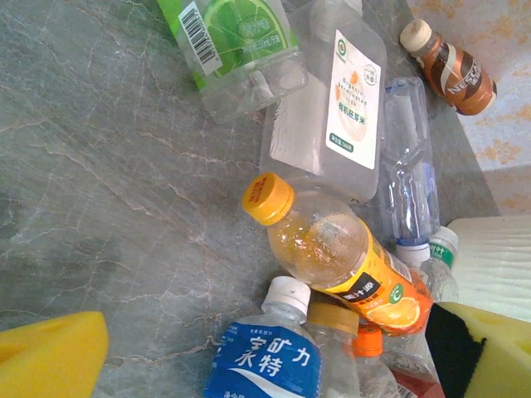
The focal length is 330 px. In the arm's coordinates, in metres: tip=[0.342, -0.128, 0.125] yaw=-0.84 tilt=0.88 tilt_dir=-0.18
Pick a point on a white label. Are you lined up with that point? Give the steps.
White label: pixel (332, 99)
Spot straight below the gripper: (123, 272)
Offset right in the image ~ 0.119 m
Offset up in the image ~ 0.107 m
Image right, in the arm's axes = (cos(yaw), sin(yaw)) = (cos(-0.84), sin(-0.84)) = (0.667, -0.745)
Image up, in the arm's axes = (-sin(yaw), cos(yaw)) = (0.745, 0.667)
Move = offset right * image right + offset up * image up = 0.119 * (0.667, -0.745) + 0.107 * (0.745, 0.667) = (0.159, -0.017) m
Target = tip + move = (0.342, -0.128) + (0.159, -0.017) = (0.501, -0.145) m
Distance to move = sqrt(0.159**2 + (-0.017)**2) = 0.160 m
Lined up (within 0.02 m)? 0.160 >= 0.02, so no
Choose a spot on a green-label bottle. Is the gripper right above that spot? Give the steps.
Green-label bottle: pixel (236, 41)
Spot straight below the gripper: (123, 272)
Offset right in the image ~ 0.038 m
Offset up in the image ~ 0.120 m
Image right, in the arm's axes = (cos(yaw), sin(yaw)) = (cos(-0.84), sin(-0.84)) = (0.667, -0.745)
Image up, in the arm's axes = (-sin(yaw), cos(yaw)) = (0.745, 0.667)
Move = offset right * image right + offset up * image up = 0.038 * (0.667, -0.745) + 0.120 * (0.745, 0.667) = (0.115, 0.052) m
Target = tip + move = (0.342, -0.128) + (0.115, 0.052) = (0.457, -0.076) m
Distance to move = sqrt(0.115**2 + 0.052**2) = 0.126 m
Lined up (within 0.02 m)? 0.126 >= 0.02, so no
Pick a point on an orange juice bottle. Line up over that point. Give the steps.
Orange juice bottle: pixel (340, 257)
Spot straight below the gripper: (123, 272)
Offset right in the image ~ 0.115 m
Offset up in the image ~ 0.002 m
Image right, in the arm's axes = (cos(yaw), sin(yaw)) = (cos(-0.84), sin(-0.84)) = (0.667, -0.745)
Image up, in the arm's axes = (-sin(yaw), cos(yaw)) = (0.745, 0.667)
Move = offset right * image right + offset up * image up = 0.115 * (0.667, -0.745) + 0.002 * (0.745, 0.667) = (0.078, -0.084) m
Target = tip + move = (0.342, -0.128) + (0.078, -0.084) = (0.420, -0.212) m
Distance to move = sqrt(0.078**2 + (-0.084)**2) = 0.115 m
Already lined up (within 0.02 m)? 0.115 >= 0.02, so no
